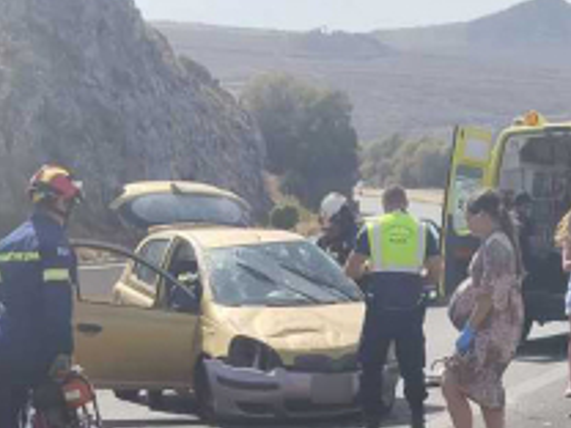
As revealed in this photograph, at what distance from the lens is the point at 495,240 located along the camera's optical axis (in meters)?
9.63

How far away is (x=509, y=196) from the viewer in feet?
59.8

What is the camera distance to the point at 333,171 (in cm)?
7309

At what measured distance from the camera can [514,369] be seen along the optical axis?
52.6 feet

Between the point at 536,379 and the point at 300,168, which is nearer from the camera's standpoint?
the point at 536,379

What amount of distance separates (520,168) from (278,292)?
655 cm

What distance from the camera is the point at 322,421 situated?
1238cm

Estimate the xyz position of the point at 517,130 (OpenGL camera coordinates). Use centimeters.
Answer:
(256, 92, -1831)

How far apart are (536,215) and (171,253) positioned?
21.0ft

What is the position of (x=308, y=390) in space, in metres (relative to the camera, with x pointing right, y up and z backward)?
(0.17, -1.27, -11.81)

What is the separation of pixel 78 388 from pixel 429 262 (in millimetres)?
3445

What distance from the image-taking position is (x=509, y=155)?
1876 cm

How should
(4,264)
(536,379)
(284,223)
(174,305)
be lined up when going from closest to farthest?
(4,264), (174,305), (536,379), (284,223)

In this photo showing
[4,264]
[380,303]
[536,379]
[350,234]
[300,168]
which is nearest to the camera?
[4,264]

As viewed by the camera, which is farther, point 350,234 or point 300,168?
point 300,168

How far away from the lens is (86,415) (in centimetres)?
806

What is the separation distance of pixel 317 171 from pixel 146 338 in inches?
2391

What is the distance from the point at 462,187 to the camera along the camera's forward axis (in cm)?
1882

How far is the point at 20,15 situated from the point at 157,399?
38.5 metres

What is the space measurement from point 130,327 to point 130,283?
1416 mm

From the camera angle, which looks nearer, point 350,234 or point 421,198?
point 350,234

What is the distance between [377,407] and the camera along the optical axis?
426 inches

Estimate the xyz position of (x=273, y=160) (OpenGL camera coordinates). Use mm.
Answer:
(-556, 2394, -74320)
